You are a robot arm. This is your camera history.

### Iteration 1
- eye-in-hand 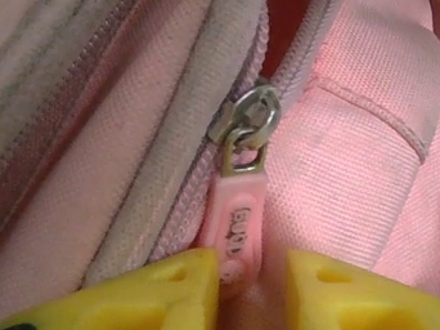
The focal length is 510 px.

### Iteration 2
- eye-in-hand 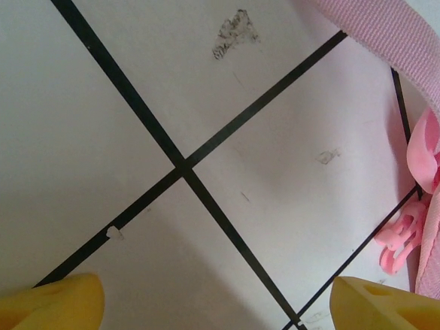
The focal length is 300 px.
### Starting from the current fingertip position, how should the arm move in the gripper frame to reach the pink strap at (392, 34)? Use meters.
Right: 0.060m, then up: 0.073m, then forward: 0.042m.

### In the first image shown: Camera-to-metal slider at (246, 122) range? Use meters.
0.084m.

